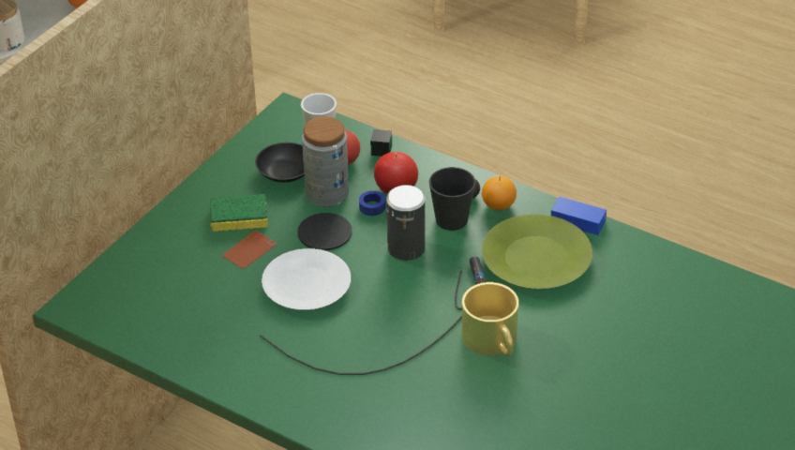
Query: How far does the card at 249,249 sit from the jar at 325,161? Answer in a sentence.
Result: The segment joining the jar at 325,161 and the card at 249,249 has a length of 0.2 m.
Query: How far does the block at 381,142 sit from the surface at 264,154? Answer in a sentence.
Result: The segment joining the surface at 264,154 and the block at 381,142 has a length of 0.2 m.
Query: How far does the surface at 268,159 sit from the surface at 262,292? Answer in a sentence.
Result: The segment joining the surface at 262,292 and the surface at 268,159 has a length of 0.3 m.
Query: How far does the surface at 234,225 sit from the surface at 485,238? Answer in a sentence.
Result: The segment joining the surface at 485,238 and the surface at 234,225 has a length of 0.4 m.
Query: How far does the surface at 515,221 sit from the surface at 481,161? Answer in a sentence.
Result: The segment joining the surface at 481,161 and the surface at 515,221 has a length of 1.2 m.
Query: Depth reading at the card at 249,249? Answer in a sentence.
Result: The distance from the camera to the card at 249,249 is 3.0 m.
